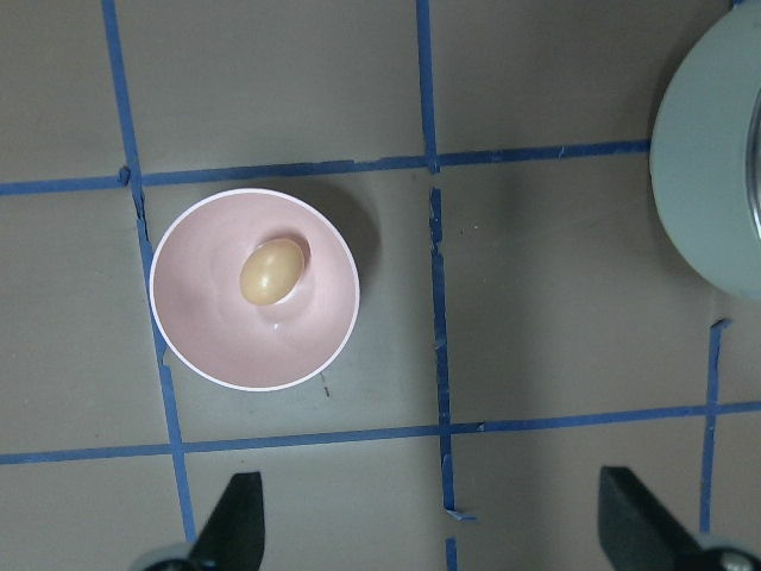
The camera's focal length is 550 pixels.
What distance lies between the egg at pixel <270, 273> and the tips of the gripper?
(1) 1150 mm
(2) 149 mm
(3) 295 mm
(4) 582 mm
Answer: (3) 295 mm
